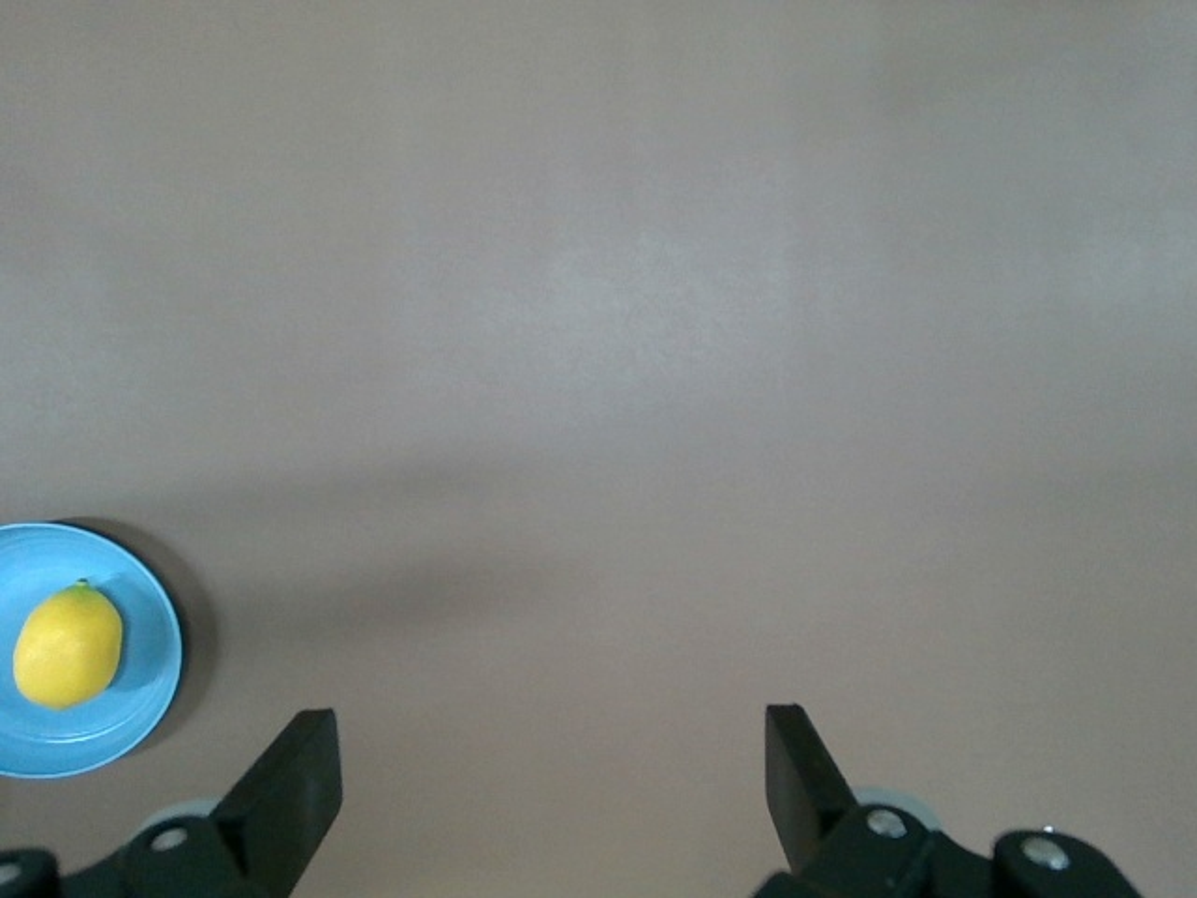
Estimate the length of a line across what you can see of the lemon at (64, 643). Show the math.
Real size ≈ 7.7 cm
Endpoints: (44, 603), (91, 697)
Size in pixels = √((91 − 44)² + (697 − 603)²) = 105 px
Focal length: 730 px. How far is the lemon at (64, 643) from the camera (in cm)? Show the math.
Depth = focal length × real size / size in pixels = 730 × 7.7 / 105 = 53.5 cm
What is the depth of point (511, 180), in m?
0.568
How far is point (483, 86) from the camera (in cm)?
55.9
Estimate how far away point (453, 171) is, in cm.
56.3
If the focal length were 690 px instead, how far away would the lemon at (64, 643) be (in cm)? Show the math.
Depth = focal length × real size / size in pixels = 690 × 7.7 / 105 = 50.6 cm
